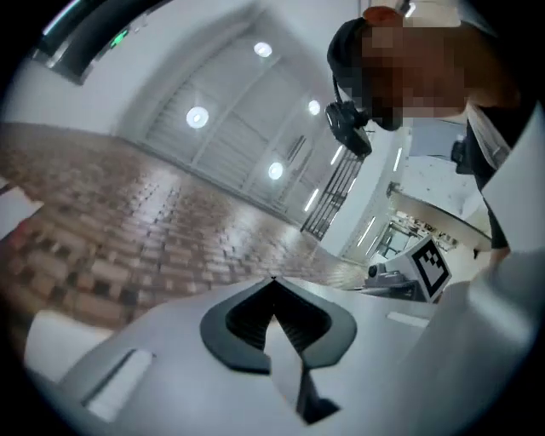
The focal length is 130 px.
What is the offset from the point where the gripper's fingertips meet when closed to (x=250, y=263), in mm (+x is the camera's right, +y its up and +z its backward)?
(-129, -209, -580)

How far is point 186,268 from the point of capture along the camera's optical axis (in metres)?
0.39

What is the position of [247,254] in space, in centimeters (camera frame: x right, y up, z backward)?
(-15.5, -23.4, -77.4)

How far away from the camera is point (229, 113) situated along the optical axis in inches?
118.51

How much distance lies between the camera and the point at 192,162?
3.13 m

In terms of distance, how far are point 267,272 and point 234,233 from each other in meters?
0.42

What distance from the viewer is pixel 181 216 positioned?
699 millimetres

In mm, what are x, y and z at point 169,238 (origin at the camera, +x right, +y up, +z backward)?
(-443, -95, -462)

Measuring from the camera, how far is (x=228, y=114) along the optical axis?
3.02 metres

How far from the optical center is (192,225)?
69.6cm

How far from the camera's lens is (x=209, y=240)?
0.66 metres

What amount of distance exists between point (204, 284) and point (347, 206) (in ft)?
12.73

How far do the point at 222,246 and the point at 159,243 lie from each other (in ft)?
1.09

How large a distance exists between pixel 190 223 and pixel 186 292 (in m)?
0.49

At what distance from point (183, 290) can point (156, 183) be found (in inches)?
42.98

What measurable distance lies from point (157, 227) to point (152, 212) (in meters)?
0.15

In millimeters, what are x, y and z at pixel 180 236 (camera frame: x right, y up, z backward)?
(-432, -93, -531)

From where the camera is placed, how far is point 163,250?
38.5cm

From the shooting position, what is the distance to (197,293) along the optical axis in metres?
0.33
